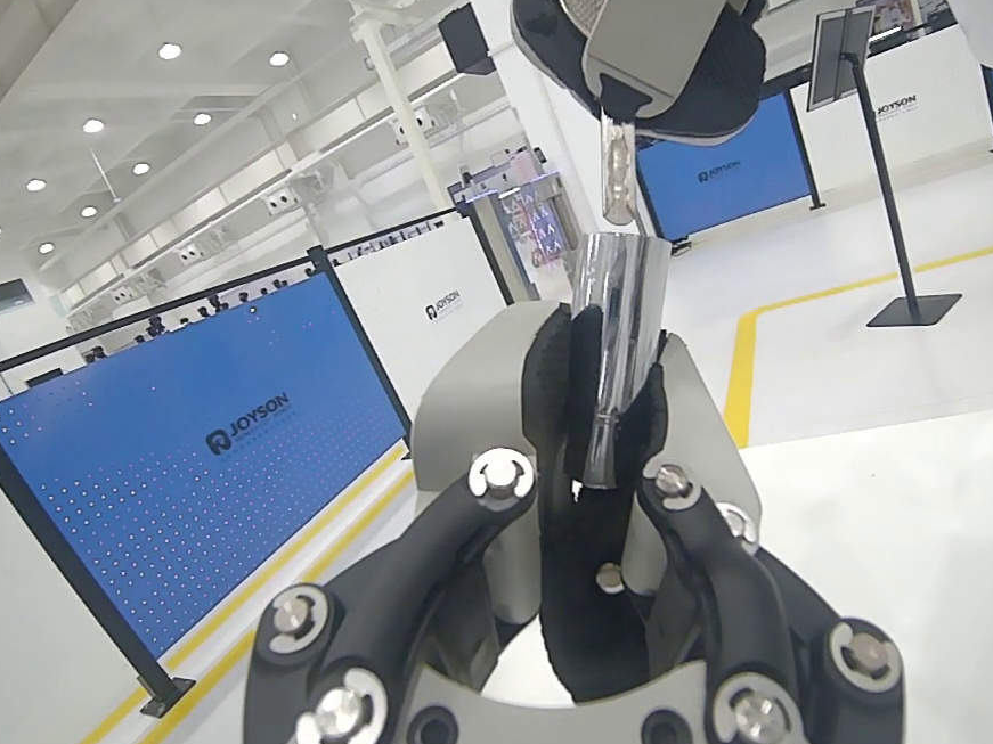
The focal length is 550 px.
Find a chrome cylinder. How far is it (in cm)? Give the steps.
Pixel: (623, 268)
Edge pixels: (594, 487), (626, 234)
Apparent size = sqrt((626 - 594)^2 + (487 - 234)^2) = 255 px
True size: about 4.9 cm
Distance = focal length * true size / apparent size = 550 * 4.9 / 255 = 10.6 cm
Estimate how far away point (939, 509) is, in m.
0.45
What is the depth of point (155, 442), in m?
1.87
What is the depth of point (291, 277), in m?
2.58
